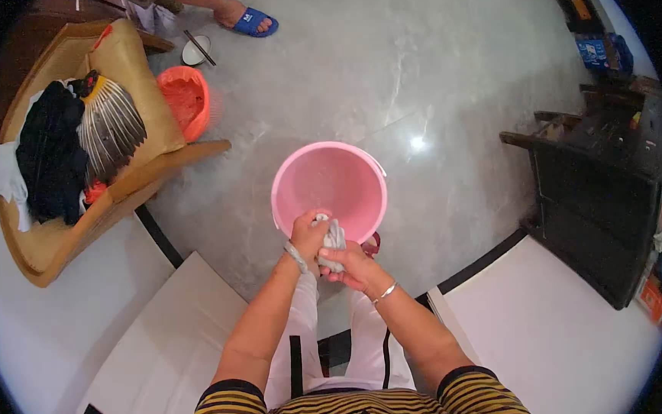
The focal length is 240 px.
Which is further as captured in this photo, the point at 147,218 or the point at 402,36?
the point at 147,218

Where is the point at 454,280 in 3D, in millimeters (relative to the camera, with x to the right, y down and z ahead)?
(611, 355, 1003)

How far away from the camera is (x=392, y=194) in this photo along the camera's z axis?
908mm

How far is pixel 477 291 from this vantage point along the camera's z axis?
31.83 inches

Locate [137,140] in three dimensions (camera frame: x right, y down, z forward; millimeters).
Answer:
(-434, -155, 381)

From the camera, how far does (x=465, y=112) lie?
80.1cm

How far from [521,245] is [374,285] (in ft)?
3.24

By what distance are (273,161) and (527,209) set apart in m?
1.19

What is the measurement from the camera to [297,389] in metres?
0.35

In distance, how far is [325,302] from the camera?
113.3 centimetres

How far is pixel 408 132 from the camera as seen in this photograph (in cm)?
82.9

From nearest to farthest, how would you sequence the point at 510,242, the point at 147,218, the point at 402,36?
the point at 402,36 < the point at 147,218 < the point at 510,242

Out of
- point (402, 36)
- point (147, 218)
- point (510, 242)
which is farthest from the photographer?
point (510, 242)

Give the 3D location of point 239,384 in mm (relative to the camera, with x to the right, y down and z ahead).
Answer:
(-115, 222, 217)

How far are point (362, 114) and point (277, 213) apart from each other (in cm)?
47.3

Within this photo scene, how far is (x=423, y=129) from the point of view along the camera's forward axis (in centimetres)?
82.1

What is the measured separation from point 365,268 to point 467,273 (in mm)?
881

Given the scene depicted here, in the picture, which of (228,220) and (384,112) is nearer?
(384,112)

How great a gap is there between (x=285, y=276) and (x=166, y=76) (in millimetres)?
658

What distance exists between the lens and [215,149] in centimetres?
80.9

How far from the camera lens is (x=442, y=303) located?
0.90 m

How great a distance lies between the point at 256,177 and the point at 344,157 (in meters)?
0.34
